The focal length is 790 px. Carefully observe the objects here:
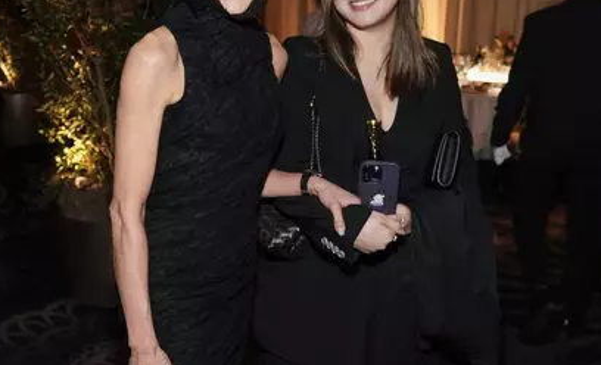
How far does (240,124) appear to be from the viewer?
5.40 ft

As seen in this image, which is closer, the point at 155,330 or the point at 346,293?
the point at 155,330

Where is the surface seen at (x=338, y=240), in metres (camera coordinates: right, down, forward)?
(0.09, 0.14, 1.88)

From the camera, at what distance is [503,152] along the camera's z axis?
12.3 feet

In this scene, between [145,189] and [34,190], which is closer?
[145,189]

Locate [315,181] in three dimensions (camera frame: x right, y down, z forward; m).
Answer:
(0.04, 0.00, 1.92)

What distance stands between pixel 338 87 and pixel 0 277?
3131mm

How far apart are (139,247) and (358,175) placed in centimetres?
61

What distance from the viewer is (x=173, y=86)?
154 cm

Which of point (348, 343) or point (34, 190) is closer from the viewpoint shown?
point (348, 343)

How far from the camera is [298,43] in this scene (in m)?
2.06

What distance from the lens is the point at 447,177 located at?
1.95 meters

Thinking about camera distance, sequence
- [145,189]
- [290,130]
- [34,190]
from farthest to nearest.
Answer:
1. [34,190]
2. [290,130]
3. [145,189]

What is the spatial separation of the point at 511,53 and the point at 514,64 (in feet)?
8.46

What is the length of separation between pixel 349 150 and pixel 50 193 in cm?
239

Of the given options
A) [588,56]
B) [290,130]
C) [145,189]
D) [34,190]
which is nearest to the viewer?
[145,189]

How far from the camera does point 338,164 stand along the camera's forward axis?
78.8 inches

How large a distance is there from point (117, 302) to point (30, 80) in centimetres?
429

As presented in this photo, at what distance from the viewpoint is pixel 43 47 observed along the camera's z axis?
3.55 meters

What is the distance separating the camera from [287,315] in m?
2.08

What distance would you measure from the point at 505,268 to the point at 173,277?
3.31m

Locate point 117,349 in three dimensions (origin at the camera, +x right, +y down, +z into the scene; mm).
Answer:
(-835, 760, 3589)

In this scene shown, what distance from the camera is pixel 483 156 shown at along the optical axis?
19.1 feet
